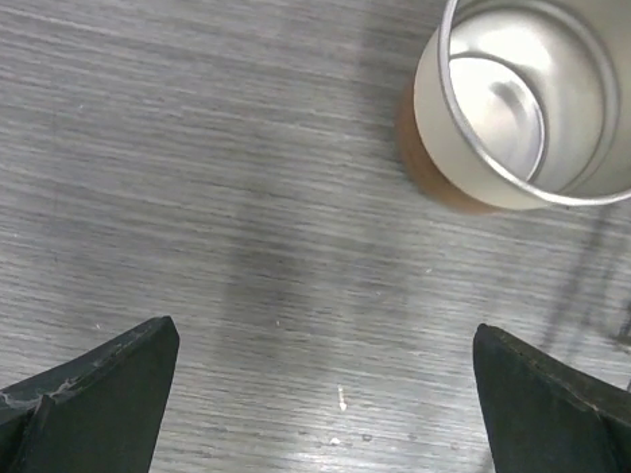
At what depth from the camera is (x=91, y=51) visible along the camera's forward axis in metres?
0.21

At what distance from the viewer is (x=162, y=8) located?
0.703ft

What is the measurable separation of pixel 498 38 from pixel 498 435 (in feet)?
0.49

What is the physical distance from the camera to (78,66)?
211mm

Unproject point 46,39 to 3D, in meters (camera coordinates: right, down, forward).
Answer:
(-0.104, -0.076, 0.211)

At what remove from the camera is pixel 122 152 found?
0.690 feet

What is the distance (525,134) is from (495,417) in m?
0.14

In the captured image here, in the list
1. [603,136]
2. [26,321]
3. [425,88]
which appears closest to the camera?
[425,88]

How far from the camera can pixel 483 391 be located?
0.448 feet

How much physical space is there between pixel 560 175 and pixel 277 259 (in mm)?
116

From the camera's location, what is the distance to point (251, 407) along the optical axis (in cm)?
20.8

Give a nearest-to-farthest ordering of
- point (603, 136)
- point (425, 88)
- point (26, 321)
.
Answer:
1. point (425, 88)
2. point (603, 136)
3. point (26, 321)

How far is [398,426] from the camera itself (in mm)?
211

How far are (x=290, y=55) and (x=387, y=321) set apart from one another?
114 millimetres

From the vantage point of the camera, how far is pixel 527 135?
0.22 metres

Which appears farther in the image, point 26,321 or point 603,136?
point 26,321

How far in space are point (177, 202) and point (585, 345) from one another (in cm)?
18.0

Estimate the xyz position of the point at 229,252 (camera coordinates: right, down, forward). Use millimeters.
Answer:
(-34, 7, 211)

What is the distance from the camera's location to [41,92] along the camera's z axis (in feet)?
0.69

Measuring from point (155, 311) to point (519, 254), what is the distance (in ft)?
0.49

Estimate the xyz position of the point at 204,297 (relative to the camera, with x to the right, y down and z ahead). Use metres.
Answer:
(-0.044, 0.024, 0.209)

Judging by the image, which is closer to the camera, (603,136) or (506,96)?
(603,136)
